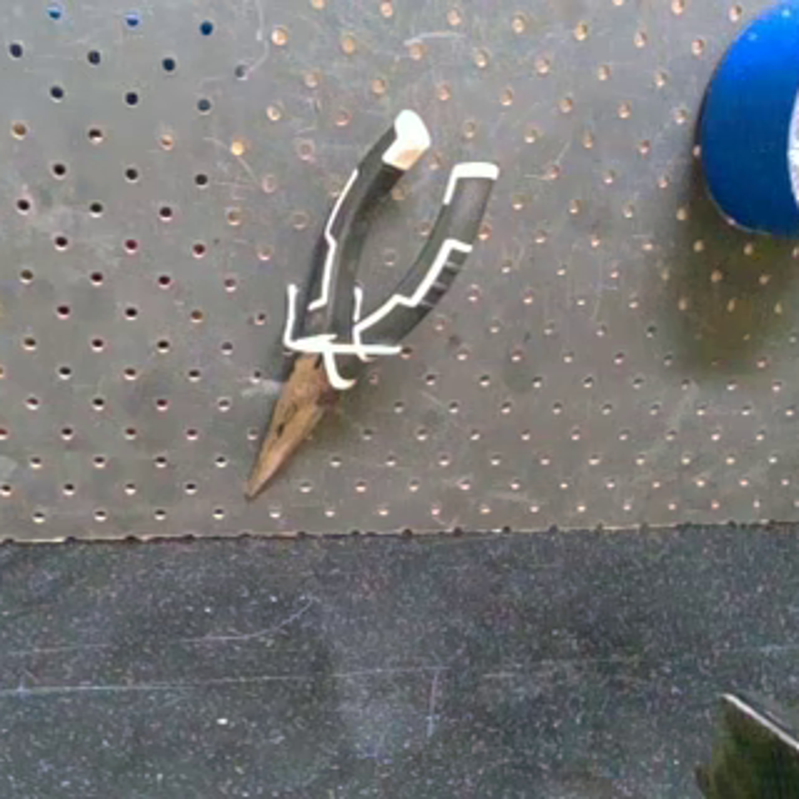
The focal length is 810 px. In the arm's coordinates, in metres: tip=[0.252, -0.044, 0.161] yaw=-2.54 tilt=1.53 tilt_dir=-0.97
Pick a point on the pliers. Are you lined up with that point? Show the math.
Pliers: at (343, 333)
Going straight down, the gripper lands: below the image
Error right in the image ≈ 0.008 m
Error up in the image ≈ 0.237 m
Image right, in the arm's axes = (cos(yaw), sin(yaw)) = (cos(-2.54), sin(-2.54)) = (-0.824, -0.566)
Image up, in the arm's axes = (-sin(yaw), cos(yaw)) = (0.566, -0.824)
Move = error right × image right + error up × image up = 0.008 × (-0.824, -0.566) + 0.237 × (0.566, -0.824) = (0.128, -0.200) m
Target = tip + move = (0.252, -0.044) + (0.128, -0.200) = (0.380, -0.244) m
Distance to move = √(0.128² + (-0.200)²) = 0.237 m
Lined up (within 0.02 m)? 0.237 ≥ 0.02, so no
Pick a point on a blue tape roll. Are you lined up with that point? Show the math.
Blue tape roll: at (770, 73)
Going straight down, the gripper lands: below the image
Error right in the image ≈ 0.149 m
Error up in the image ≈ 0.272 m
Image right, in the arm's axes = (cos(yaw), sin(yaw)) = (cos(-2.54), sin(-2.54)) = (-0.824, -0.566)
Image up, in the arm's axes = (-sin(yaw), cos(yaw)) = (0.566, -0.824)
Move = error right × image right + error up × image up = 0.149 × (-0.824, -0.566) + 0.272 × (0.566, -0.824) = (0.031, -0.308) m
Target = tip + move = (0.252, -0.044) + (0.031, -0.308) = (0.283, -0.352) m
Distance to move = √(0.031² + (-0.308)²) = 0.310 m
Lined up (within 0.02 m)? 0.310 ≥ 0.02, so no
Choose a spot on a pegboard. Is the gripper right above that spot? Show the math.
Pegboard: at (670, 370)
Going straight down, the gripper lands: below the image
Error right in the image ≈ 0.164 m
Error up in the image ≈ 0.292 m
Image right, in the arm's axes = (cos(yaw), sin(yaw)) = (cos(-2.54), sin(-2.54)) = (-0.824, -0.566)
Image up, in the arm's axes = (-sin(yaw), cos(yaw)) = (0.566, -0.824)
Move = error right × image right + error up × image up = 0.164 × (-0.824, -0.566) + 0.292 × (0.566, -0.824) = (0.030, -0.333) m
Target = tip + move = (0.252, -0.044) + (0.030, -0.333) = (0.282, -0.377) m
Distance to move = √(0.030² + (-0.333)²) = 0.334 m
Lined up (within 0.02 m)? 0.334 ≥ 0.02, so no
